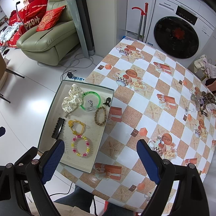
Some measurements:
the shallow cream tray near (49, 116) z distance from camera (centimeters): 35
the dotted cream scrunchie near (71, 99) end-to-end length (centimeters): 10
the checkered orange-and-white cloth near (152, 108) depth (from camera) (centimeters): 35
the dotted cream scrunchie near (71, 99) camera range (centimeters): 35
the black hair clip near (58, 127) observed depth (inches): 14
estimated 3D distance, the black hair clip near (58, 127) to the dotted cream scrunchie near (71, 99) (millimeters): 112
